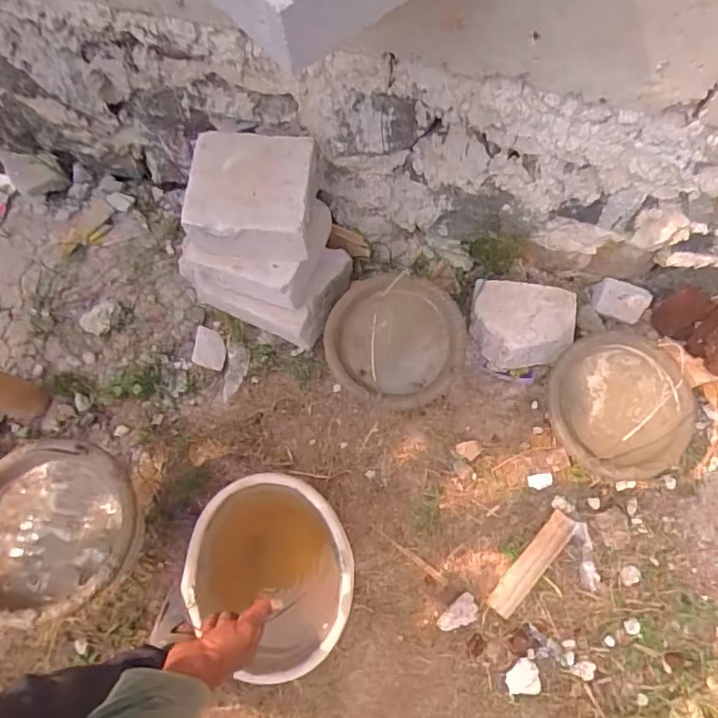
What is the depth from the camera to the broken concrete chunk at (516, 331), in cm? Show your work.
Opposite edges: (469, 326), (575, 326)
Real span across the line of sight ≈ 21.5 cm
Apparent span = 575 − 469 = 106 px
Focal length ≈ 560 px
Depth = focal length × real span ÷ apparent span = 560 × 21.5 ÷ 106 = 113.6 cm
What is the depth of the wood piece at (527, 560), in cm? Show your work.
Opposite edges: (568, 517), (494, 612)
Real span across the line of sight ≈ 22.5 cm
Apparent span = √((568 − 494)² + (612 − 517)²) = 120 px
Depth = focal length × real span ÷ apparent span = 560 × 22.5 ÷ 120 = 105.0 cm
